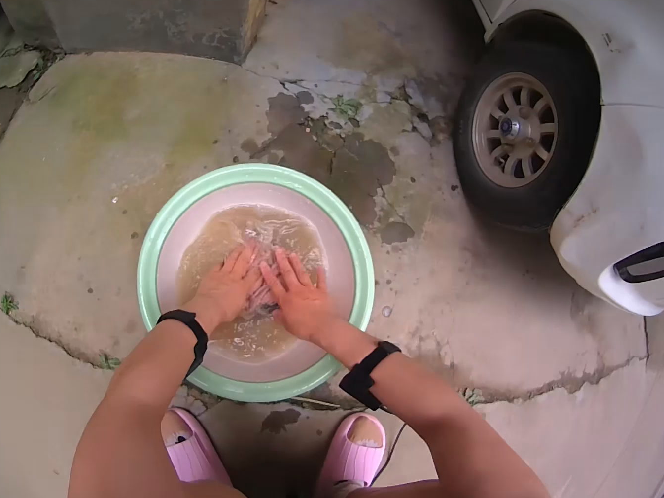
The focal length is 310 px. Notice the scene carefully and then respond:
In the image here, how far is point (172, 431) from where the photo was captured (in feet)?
1.359

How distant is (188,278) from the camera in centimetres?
49.8

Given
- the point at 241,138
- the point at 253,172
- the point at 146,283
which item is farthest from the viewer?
the point at 241,138

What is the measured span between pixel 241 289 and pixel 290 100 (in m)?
0.455

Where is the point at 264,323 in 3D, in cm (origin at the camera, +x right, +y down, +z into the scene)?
(-12.2, 13.5, 53.1)

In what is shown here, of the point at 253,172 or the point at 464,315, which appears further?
the point at 464,315

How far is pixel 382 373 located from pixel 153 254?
36.7 cm

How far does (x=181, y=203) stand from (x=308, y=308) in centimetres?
25.7

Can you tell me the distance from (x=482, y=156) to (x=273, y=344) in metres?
0.633

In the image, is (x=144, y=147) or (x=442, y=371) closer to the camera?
(x=144, y=147)

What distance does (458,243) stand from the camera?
705 mm

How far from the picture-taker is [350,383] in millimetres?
401

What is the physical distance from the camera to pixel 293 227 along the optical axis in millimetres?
552

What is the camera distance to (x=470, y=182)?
2.284 ft

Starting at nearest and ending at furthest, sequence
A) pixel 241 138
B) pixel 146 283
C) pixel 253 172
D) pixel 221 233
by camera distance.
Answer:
pixel 146 283 < pixel 253 172 < pixel 221 233 < pixel 241 138

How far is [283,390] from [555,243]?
1.728ft

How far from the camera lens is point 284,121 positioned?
643 mm

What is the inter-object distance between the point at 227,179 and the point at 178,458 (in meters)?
0.495

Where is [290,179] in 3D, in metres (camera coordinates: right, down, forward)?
(-0.069, -0.116, 0.493)

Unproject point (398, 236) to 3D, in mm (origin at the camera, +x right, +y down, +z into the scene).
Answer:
(146, -28, 663)

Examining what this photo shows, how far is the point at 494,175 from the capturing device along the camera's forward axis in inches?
24.48

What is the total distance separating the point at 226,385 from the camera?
40.8cm

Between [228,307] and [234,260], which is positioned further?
[234,260]
